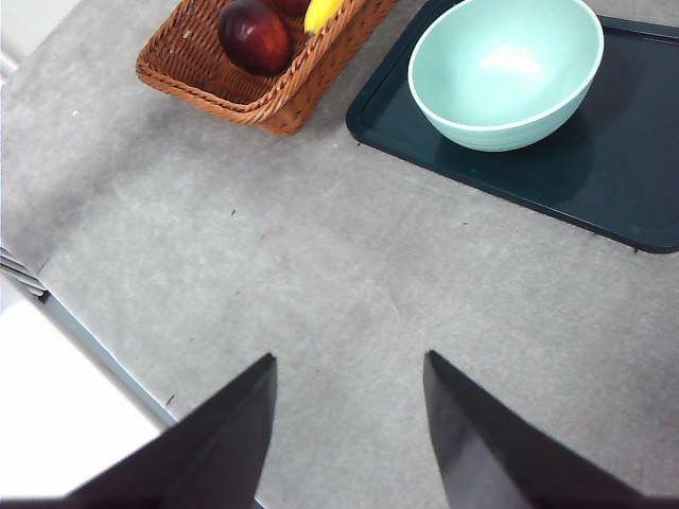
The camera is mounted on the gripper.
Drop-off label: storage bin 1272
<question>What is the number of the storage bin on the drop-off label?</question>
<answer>Bin 1272</answer>
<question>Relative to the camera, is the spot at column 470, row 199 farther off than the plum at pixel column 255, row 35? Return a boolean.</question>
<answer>false</answer>
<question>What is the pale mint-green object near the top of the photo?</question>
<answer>It is a bowl.</answer>
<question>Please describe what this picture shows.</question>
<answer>A mint-green bowl sits on a dark tray on a grey surface, near a brown woven basket holding dark red fruit and something yellow, with a gripper's fingers in front.</answer>
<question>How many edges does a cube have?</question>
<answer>Twelve edges</answer>
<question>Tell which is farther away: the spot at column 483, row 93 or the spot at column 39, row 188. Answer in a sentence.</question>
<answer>The spot at column 39, row 188 is deeper.</answer>
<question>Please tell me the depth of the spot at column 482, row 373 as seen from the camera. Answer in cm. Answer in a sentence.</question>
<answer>I'd say 28.6 cm.</answer>
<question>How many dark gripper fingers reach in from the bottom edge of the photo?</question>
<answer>There are two gripper fingers.</answer>
